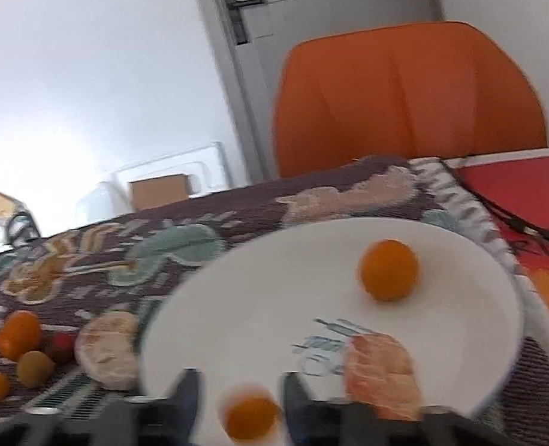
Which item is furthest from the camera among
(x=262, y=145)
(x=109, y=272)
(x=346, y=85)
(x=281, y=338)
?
(x=262, y=145)

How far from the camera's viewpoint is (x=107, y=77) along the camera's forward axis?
5.306 feet

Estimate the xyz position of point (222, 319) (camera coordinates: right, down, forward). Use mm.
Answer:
(-33, 60, 275)

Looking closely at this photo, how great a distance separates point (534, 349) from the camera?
0.200 metres

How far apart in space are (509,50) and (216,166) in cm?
114.5

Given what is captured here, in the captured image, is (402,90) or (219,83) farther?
(219,83)

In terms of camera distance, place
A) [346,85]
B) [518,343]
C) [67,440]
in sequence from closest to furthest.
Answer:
[67,440] → [518,343] → [346,85]

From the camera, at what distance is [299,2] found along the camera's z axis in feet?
4.963

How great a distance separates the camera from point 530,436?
0.521ft

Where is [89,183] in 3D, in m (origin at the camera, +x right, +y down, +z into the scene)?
(-0.785, -0.184, 1.790)

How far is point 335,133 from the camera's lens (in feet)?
2.392

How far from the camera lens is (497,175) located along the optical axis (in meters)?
0.434

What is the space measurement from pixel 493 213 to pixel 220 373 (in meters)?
0.266

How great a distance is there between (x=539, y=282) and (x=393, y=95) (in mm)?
546

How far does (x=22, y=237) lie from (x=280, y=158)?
4.975 feet

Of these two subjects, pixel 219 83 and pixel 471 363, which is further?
pixel 219 83

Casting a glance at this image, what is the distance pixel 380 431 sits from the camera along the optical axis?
3.08 inches

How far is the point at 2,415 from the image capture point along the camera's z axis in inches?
9.88

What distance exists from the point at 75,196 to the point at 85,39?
0.681m

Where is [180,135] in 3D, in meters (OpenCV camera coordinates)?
(-0.366, -0.349, 1.714)

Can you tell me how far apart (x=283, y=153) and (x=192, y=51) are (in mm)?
1086

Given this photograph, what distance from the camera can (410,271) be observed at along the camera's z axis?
0.259 meters

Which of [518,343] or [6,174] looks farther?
[6,174]
